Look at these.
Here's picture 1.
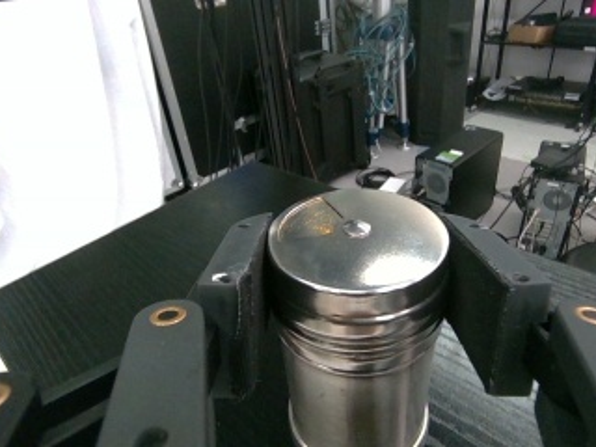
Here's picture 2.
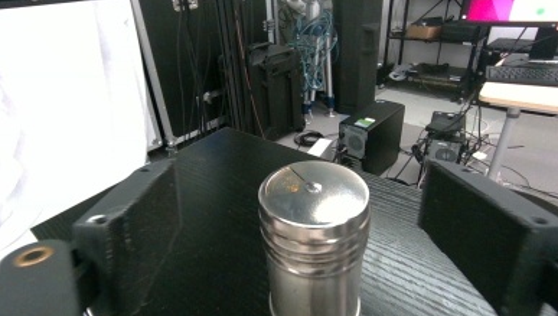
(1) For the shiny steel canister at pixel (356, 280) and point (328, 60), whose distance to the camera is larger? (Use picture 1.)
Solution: Farther: point (328, 60)
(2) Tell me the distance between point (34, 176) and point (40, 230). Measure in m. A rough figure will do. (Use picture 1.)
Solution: approx 0.2 m
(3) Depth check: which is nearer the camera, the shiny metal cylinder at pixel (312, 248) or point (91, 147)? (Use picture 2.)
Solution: The shiny metal cylinder at pixel (312, 248), by the look of it.
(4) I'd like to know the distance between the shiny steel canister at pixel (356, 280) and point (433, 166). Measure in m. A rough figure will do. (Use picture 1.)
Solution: Best guess: 1.5 m.
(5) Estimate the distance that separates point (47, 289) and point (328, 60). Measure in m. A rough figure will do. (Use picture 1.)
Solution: They're about 1.9 m apart.
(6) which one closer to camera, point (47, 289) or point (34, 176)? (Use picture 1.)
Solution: Should be point (47, 289).
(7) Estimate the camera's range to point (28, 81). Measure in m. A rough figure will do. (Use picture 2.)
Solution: Point (28, 81) sits about 1.3 m away.
